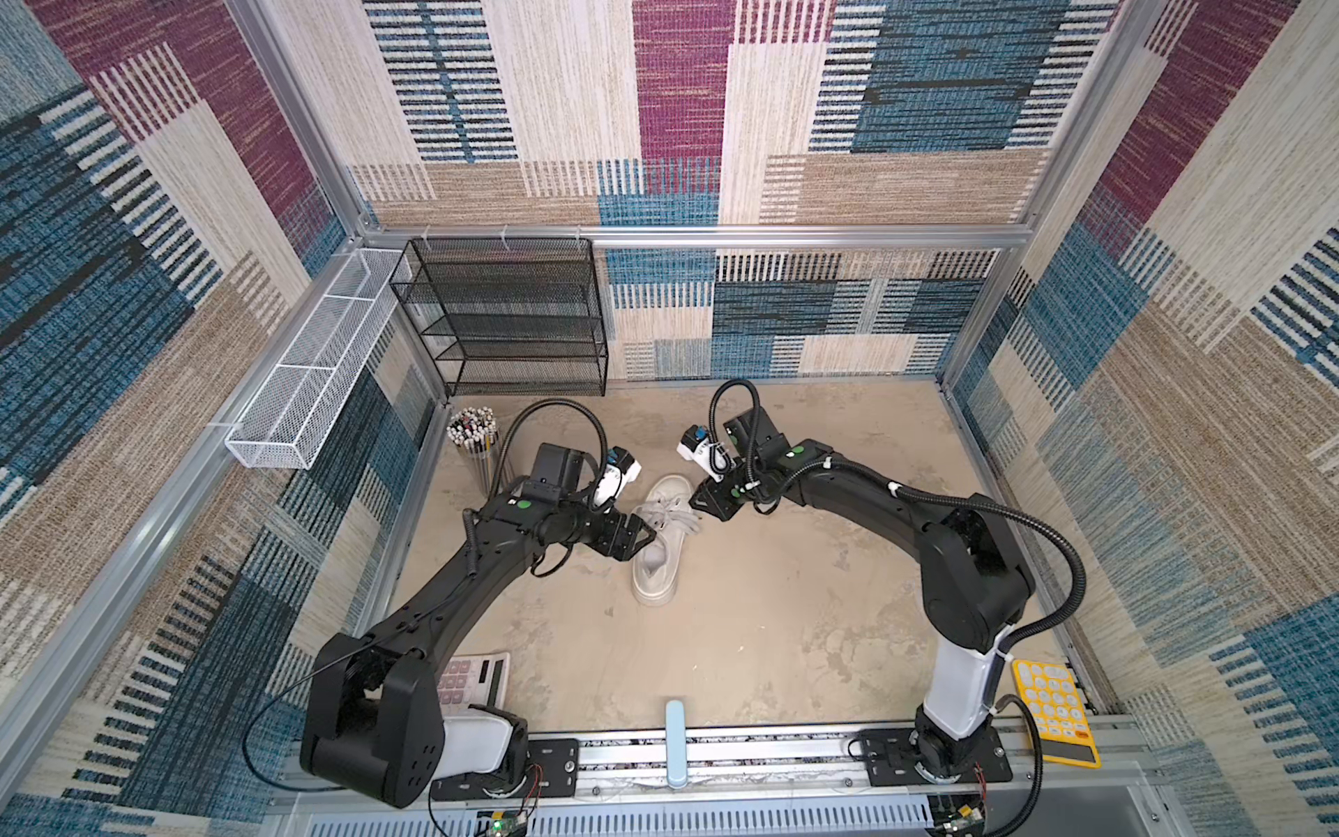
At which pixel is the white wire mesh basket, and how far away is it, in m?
(294, 410), 0.729 m
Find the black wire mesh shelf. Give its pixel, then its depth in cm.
(491, 312), 110.5 cm
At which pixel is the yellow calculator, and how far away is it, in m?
(1052, 687), 0.804 m
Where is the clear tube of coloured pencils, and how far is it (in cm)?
(475, 432), 90.5 cm
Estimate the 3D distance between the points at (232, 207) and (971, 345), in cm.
131.9
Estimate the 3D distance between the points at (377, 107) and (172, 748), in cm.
87.8
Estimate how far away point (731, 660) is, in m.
0.841
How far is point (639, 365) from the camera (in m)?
1.224
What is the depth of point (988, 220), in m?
0.967
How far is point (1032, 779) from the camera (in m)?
0.720
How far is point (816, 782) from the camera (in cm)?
74.3
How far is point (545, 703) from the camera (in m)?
0.810
